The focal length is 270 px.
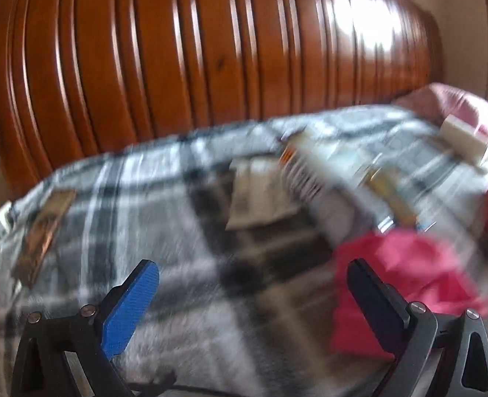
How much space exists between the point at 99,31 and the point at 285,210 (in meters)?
0.414

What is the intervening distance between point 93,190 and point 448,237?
1.733 feet

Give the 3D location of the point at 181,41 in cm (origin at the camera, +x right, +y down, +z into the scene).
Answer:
(-11.7, -27.3, 40.3)

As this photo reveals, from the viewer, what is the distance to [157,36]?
379mm

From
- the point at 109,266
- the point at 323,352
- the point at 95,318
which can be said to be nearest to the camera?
the point at 95,318

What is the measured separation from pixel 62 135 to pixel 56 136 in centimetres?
1.3

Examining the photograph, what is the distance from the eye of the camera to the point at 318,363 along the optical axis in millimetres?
183

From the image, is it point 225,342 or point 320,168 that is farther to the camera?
point 320,168

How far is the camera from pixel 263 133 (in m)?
0.512

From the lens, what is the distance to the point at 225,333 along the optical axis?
216 mm

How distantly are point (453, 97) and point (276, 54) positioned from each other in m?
0.578

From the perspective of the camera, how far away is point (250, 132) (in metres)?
0.524

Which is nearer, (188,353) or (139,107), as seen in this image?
(188,353)

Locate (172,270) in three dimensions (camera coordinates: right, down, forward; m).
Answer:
(-0.078, 0.077, 0.275)

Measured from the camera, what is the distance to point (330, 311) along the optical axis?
220 mm

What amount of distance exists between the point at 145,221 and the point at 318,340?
0.253 meters

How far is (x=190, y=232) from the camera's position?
320 millimetres

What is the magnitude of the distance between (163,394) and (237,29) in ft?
1.806

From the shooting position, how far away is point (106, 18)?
32.0 centimetres

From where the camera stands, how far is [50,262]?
0.287 meters

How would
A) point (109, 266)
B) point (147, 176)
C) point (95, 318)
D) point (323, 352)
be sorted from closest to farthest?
point (95, 318), point (323, 352), point (109, 266), point (147, 176)

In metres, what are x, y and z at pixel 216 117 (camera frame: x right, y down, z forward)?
(-0.056, -0.159, 0.508)

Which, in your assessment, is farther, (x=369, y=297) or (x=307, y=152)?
(x=307, y=152)
